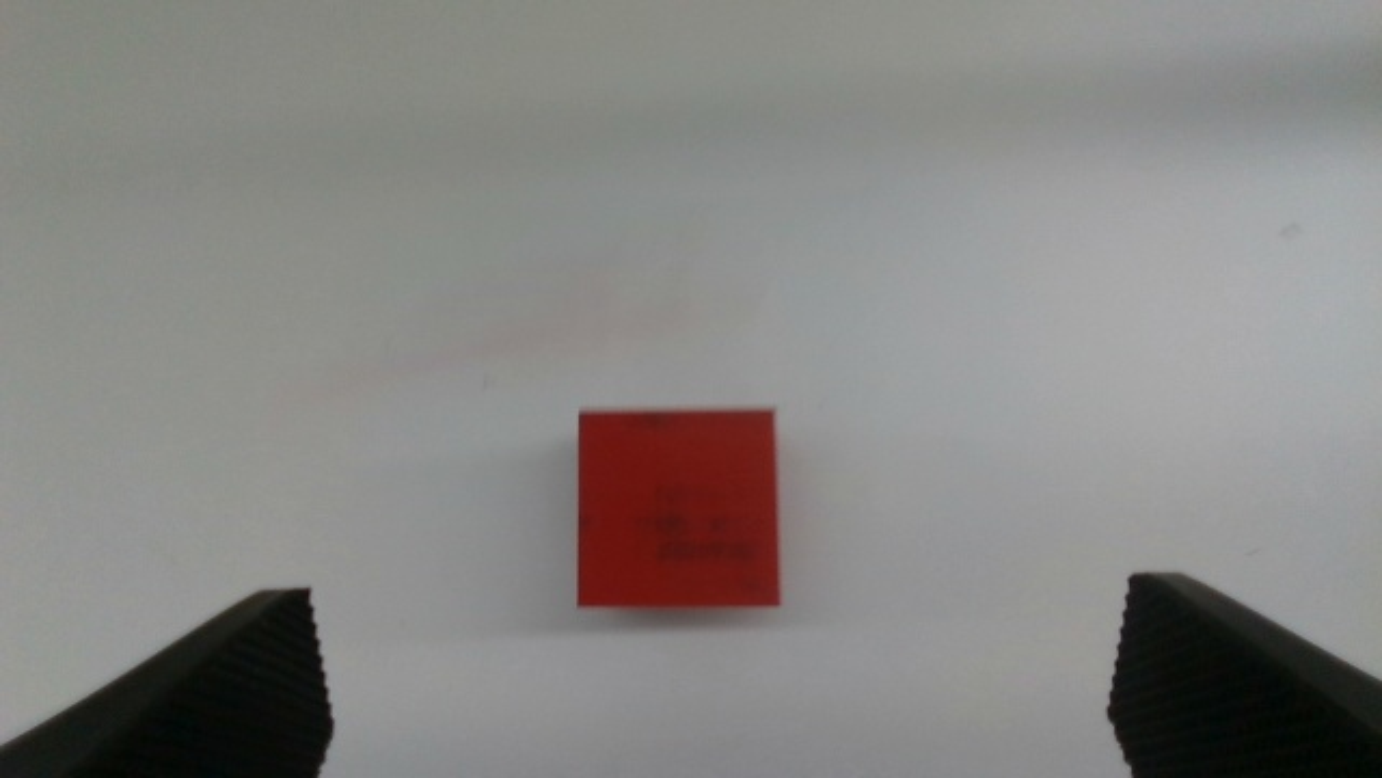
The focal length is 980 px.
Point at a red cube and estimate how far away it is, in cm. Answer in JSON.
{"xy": [679, 508], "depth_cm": 25.8}
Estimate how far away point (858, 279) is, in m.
0.297
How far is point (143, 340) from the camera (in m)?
0.304
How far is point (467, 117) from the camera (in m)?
0.308
